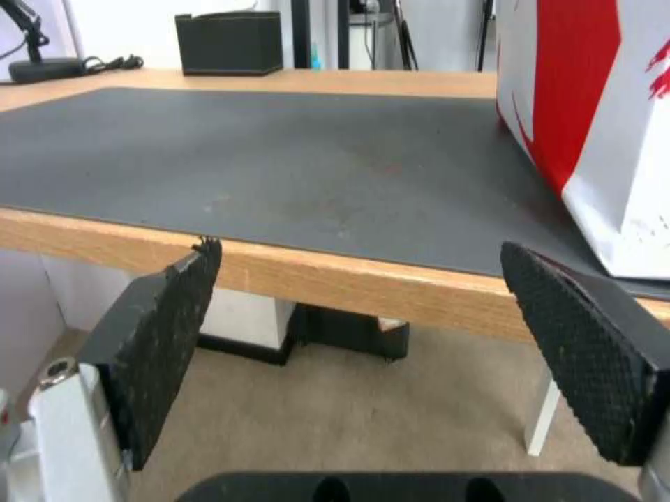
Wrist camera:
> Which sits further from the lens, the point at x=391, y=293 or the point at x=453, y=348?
point at x=453, y=348
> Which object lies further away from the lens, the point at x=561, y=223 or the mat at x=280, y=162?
mat at x=280, y=162
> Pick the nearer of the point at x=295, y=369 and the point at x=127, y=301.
point at x=127, y=301
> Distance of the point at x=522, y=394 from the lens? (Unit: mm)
1094
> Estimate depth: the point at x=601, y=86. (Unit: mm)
196
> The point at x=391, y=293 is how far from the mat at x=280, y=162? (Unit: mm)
178
